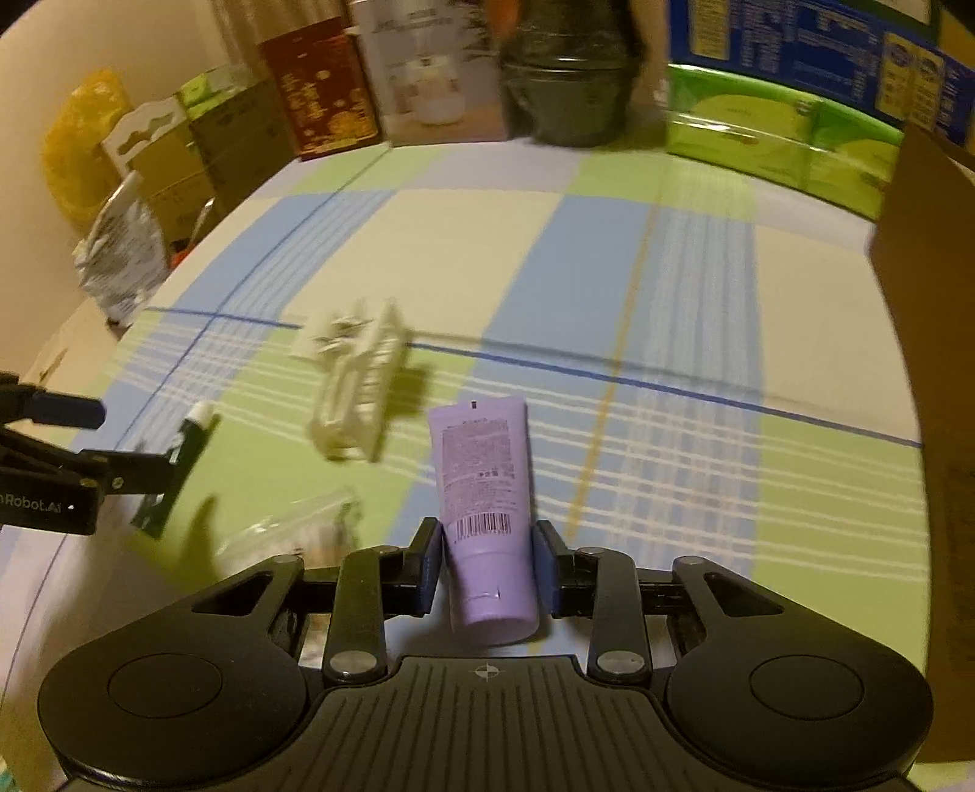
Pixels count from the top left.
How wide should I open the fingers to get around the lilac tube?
2.6cm
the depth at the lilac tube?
16.3cm
